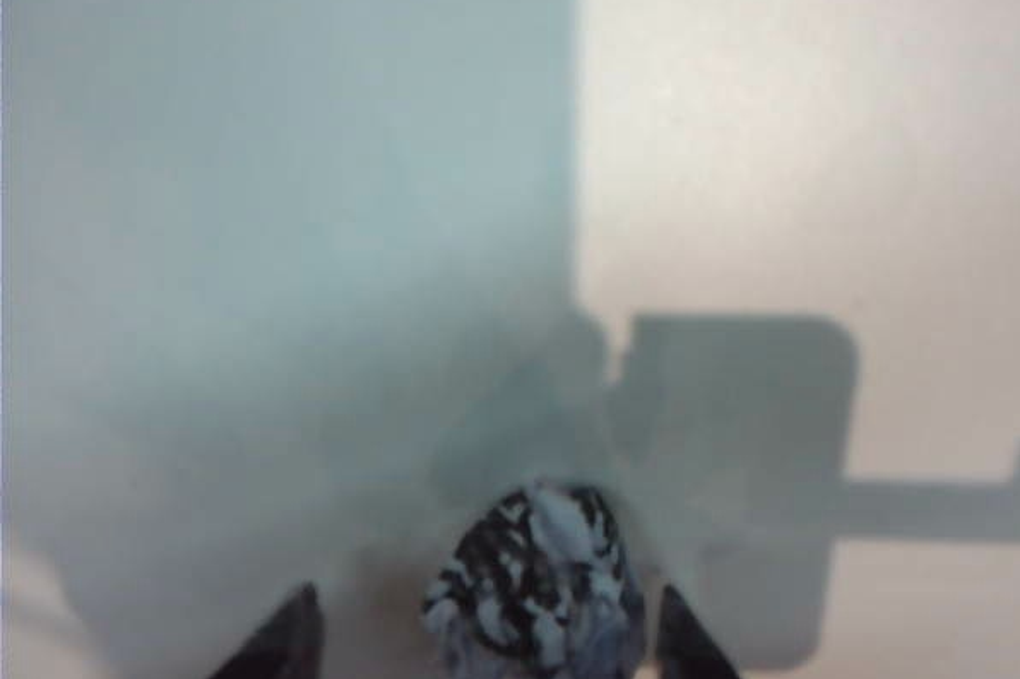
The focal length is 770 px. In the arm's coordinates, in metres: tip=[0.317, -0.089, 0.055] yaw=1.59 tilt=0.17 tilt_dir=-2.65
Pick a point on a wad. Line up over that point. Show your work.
Wad: at (539, 587)
Where the gripper would land: (496, 575)
Offset right in the image ≈ 0.006 m
Offset up in the image ≈ -0.001 m
Image right, in the arm's axes = (cos(yaw), sin(yaw)) = (cos(1.59), sin(1.59)) = (-0.019, 1.000)
Image up, in the arm's axes = (-sin(yaw), cos(yaw)) = (-1.000, -0.019)
Move = offset right * image right + offset up * image up = 0.006 * (-0.019, 1.000) + (-0.001) * (-1.000, -0.019) = (0.001, 0.006) m
New position = tip + move = (0.317, -0.089) + (0.001, 0.006) = (0.318, -0.083) m
Distance to move = sqrt(0.001^2 + 0.006^2) = 0.006 m
Lined up already (within 0.02 m)? 0.006 < 0.02, so yes
